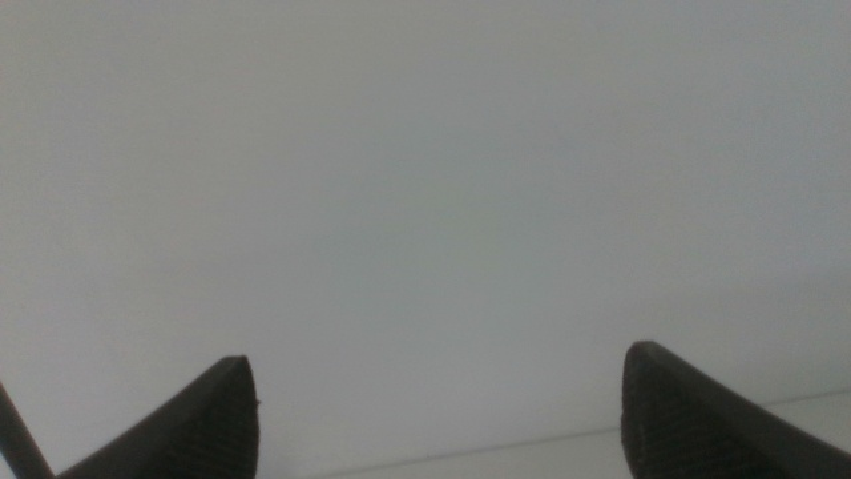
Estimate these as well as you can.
Measured in the wrist cam image, the thin dark rod's vertical distance from the end effector's aim line is 21 centimetres down.
The left/right gap between the gripper fingers and the thin dark rod measures 28 centimetres left.
The remaining forward travel before the fingers are even with the thin dark rod is 24 centimetres.
